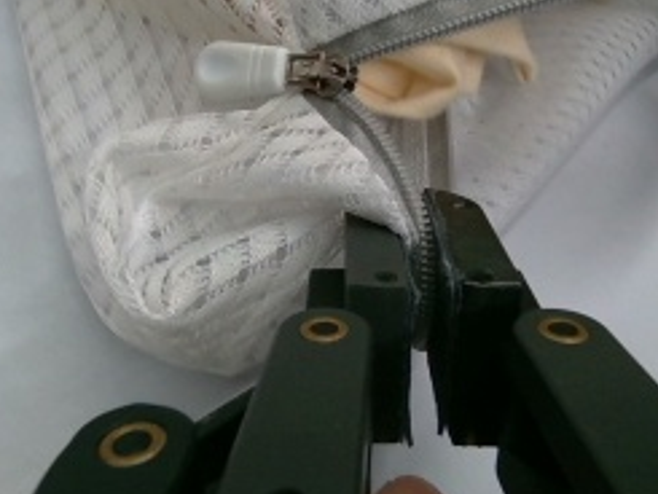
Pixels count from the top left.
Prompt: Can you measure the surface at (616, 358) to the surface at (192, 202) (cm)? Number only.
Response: 7

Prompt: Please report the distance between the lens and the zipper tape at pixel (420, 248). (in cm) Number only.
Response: 9

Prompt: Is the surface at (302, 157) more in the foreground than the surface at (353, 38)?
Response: yes

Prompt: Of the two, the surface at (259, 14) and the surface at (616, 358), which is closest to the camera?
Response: surface at (616, 358)

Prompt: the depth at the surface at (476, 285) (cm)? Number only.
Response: 7

